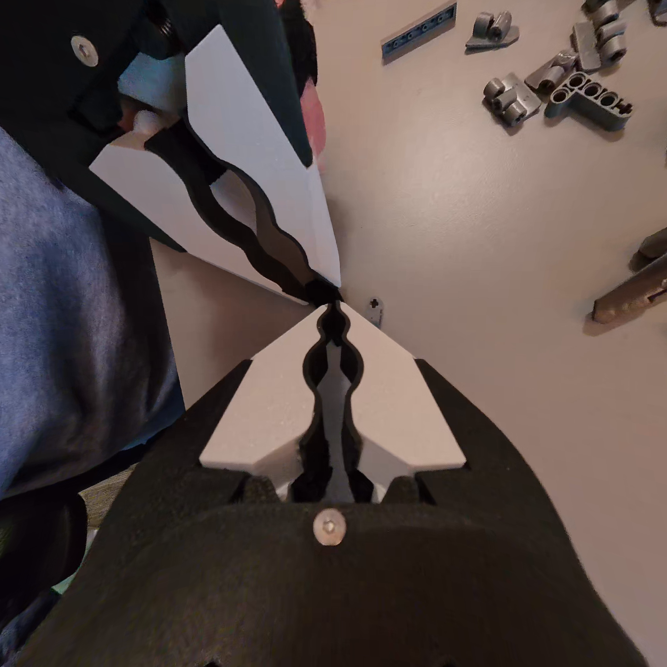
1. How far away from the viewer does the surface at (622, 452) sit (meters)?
The depth is 0.114 meters.
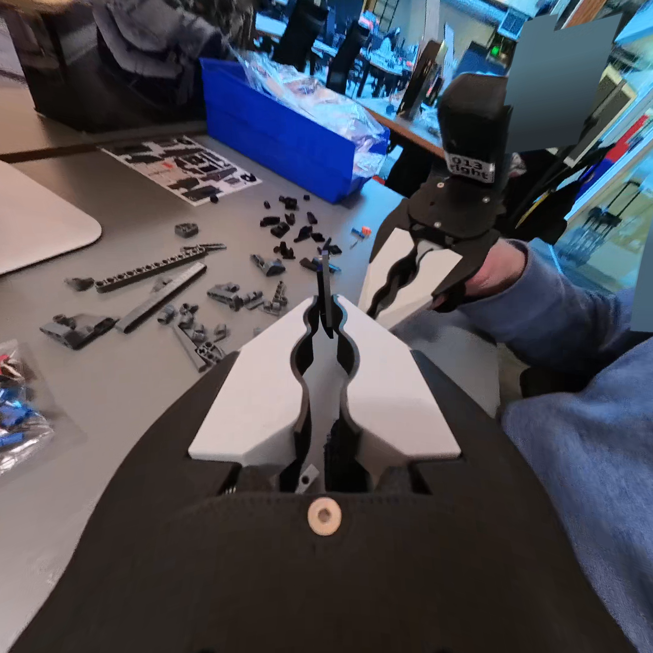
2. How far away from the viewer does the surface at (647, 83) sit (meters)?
The depth is 3.408 meters.
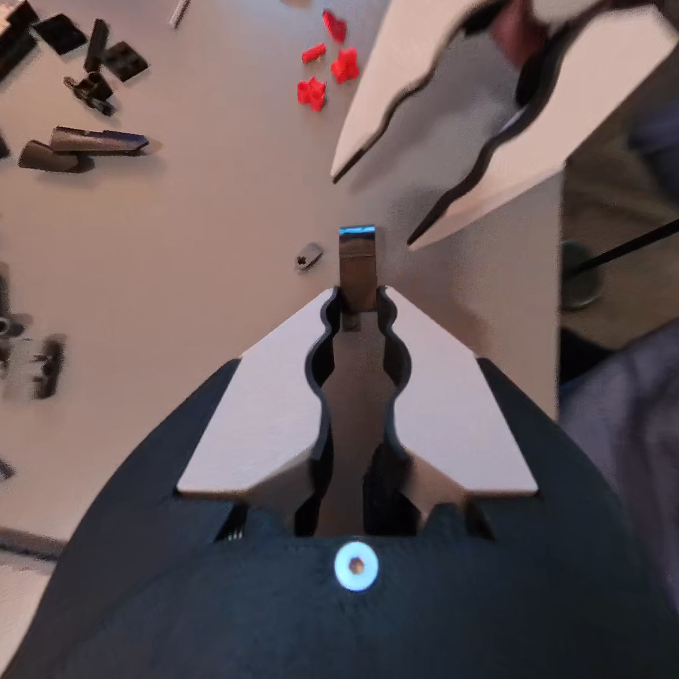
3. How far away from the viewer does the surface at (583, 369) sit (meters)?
The depth is 0.316 meters.
